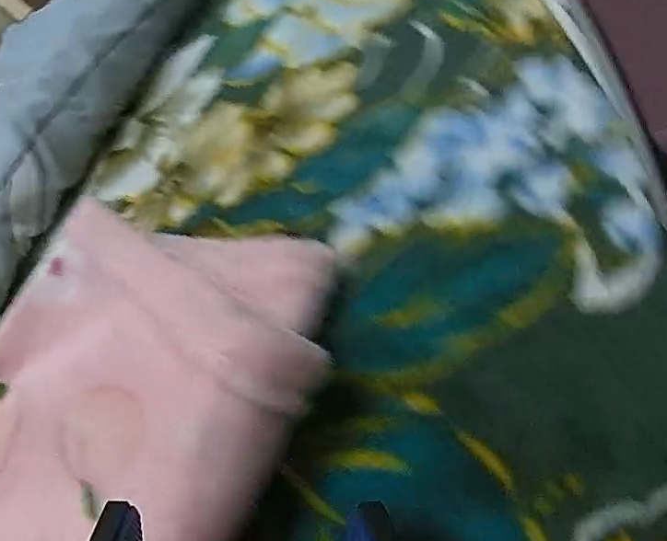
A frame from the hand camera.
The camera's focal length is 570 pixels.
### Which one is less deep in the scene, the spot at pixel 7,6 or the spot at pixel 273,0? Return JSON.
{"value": "spot at pixel 273,0"}

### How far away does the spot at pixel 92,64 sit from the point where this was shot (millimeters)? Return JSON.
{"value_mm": 356}

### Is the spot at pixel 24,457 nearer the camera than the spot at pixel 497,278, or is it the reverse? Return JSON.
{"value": "spot at pixel 497,278"}

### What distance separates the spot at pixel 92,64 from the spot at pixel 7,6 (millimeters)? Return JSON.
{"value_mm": 3274}

